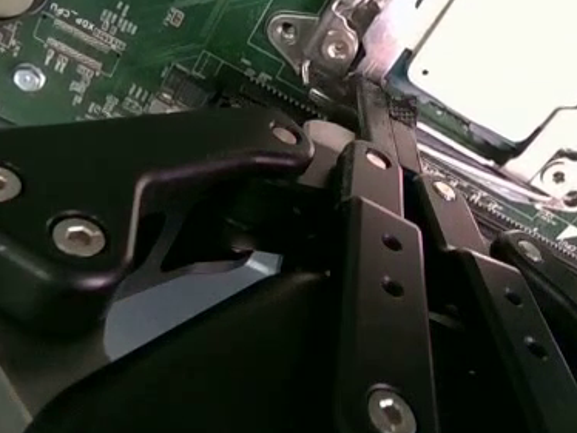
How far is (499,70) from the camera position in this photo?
14.2cm

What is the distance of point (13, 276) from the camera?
69 mm

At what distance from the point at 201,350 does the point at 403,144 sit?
77 millimetres

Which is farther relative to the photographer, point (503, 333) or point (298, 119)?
point (298, 119)

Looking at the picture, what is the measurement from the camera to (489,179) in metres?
0.17

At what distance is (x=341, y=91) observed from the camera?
154 millimetres

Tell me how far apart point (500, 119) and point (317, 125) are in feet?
0.17

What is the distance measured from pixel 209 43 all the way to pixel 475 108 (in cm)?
6.9

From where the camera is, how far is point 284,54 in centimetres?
15.2

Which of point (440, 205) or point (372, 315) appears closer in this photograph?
point (372, 315)

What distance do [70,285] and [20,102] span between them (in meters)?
0.12

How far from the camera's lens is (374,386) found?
0.221 feet

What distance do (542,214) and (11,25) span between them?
0.504 feet

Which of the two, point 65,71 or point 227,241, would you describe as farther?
point 65,71

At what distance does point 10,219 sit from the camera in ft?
0.23

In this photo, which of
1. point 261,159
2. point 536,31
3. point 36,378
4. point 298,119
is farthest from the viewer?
point 298,119

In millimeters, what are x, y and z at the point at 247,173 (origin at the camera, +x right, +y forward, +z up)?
(-7, 102, 7)

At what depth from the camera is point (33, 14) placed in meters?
0.15

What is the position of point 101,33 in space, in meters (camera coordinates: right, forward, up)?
(-0.048, 0.154, 0.047)

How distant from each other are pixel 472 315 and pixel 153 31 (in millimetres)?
107

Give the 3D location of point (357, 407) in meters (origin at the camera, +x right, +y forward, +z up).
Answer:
(0.007, 0.064, -0.020)

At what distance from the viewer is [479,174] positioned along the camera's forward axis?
165 mm

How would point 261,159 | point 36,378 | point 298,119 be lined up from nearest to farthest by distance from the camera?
1. point 36,378
2. point 261,159
3. point 298,119
